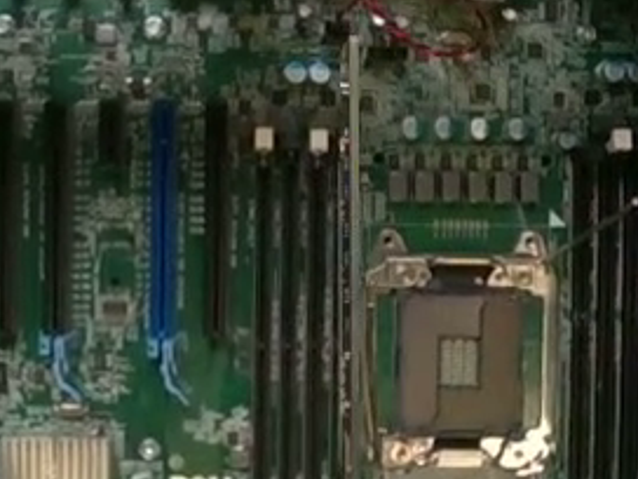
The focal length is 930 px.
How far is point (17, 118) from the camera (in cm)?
35.9
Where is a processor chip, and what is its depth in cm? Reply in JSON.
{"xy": [458, 341], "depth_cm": 36.3}
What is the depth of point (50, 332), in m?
0.355
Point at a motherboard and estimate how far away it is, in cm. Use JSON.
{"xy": [214, 254], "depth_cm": 35.9}
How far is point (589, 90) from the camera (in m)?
0.364
